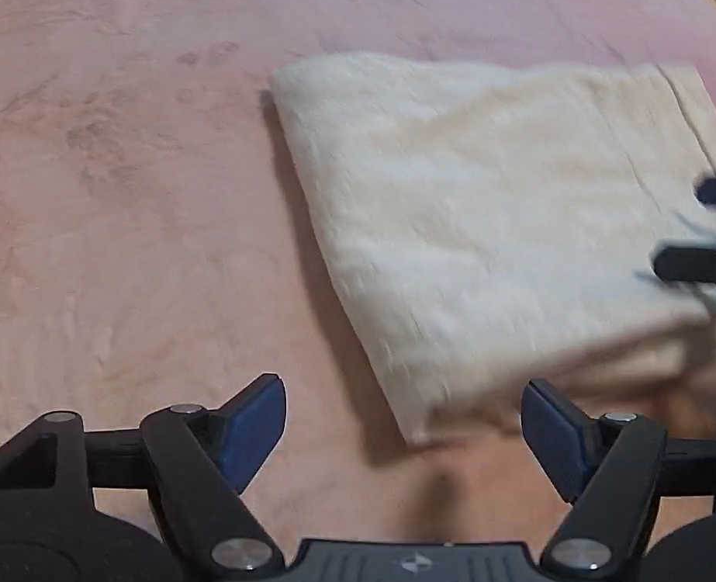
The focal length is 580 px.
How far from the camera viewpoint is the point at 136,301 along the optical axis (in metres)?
0.216

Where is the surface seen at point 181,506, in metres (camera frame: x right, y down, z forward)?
(-0.025, 0.030, 0.073)

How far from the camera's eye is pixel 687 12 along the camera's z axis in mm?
629

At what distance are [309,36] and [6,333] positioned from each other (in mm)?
306

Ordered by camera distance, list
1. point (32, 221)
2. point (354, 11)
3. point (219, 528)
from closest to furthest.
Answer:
point (219, 528)
point (32, 221)
point (354, 11)

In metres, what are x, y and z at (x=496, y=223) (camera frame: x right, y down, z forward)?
(0.061, -0.030, 0.248)

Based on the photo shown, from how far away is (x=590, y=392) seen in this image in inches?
8.49

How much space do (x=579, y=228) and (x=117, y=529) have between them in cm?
23.8

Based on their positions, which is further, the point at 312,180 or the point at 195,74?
the point at 195,74

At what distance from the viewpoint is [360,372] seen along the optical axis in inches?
8.32

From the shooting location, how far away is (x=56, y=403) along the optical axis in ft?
0.589

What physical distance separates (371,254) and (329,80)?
12.4 cm

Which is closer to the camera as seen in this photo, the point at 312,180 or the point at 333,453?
the point at 333,453

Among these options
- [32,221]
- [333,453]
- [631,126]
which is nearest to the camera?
[333,453]

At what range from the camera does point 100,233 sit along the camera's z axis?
0.237m

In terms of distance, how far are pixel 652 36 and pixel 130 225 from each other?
0.576m

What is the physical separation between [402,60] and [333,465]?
0.234 metres

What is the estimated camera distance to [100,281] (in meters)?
0.220

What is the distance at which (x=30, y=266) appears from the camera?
21.8 cm

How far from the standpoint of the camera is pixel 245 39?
0.381 metres

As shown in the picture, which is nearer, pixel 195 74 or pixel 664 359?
pixel 664 359

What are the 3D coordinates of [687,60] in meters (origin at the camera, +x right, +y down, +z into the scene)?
(0.350, -0.244, 0.506)

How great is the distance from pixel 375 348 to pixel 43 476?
0.136 m
